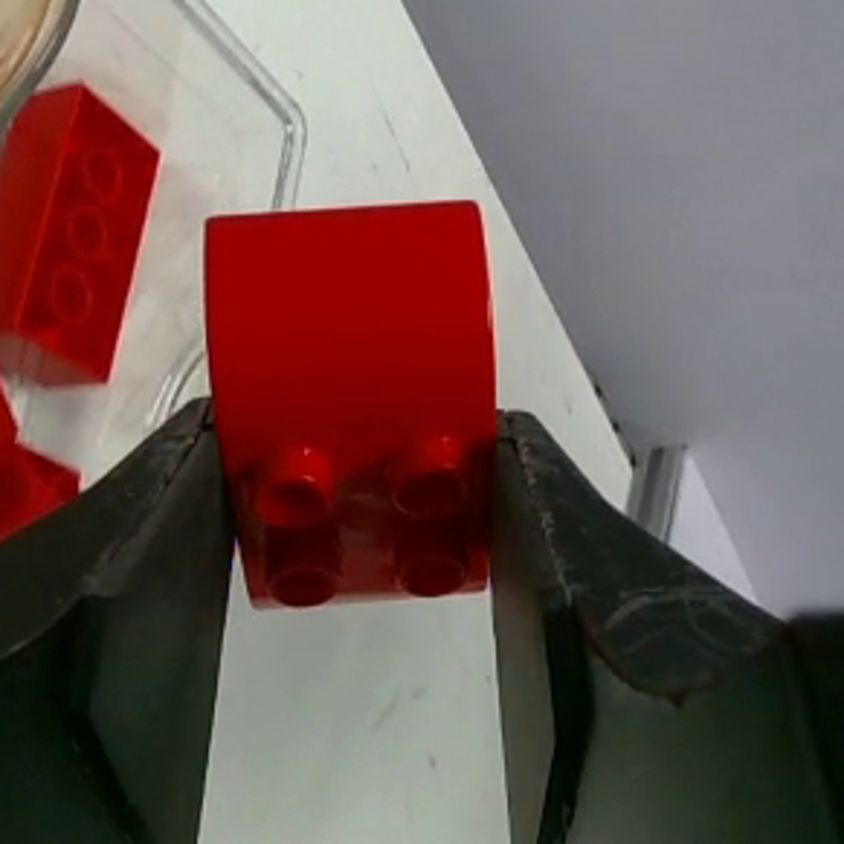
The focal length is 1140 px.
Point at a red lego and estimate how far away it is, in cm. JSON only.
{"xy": [352, 363], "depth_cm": 13.1}
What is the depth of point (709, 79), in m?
0.517
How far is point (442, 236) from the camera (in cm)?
13.4
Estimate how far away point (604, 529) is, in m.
0.099
